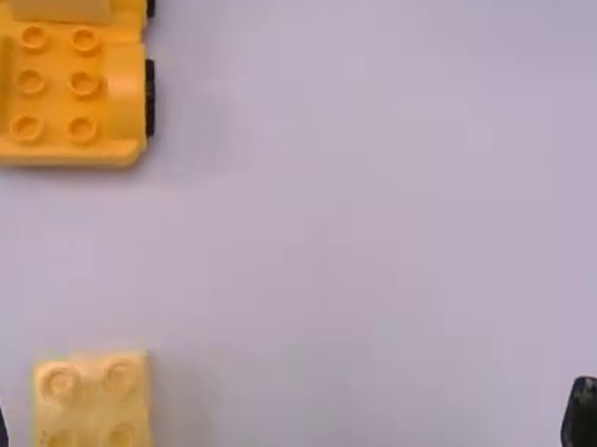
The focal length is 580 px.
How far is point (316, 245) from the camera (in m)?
0.210
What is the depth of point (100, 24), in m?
0.194
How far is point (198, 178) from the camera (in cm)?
20.8
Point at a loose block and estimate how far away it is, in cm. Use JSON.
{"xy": [94, 443], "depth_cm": 15.8}
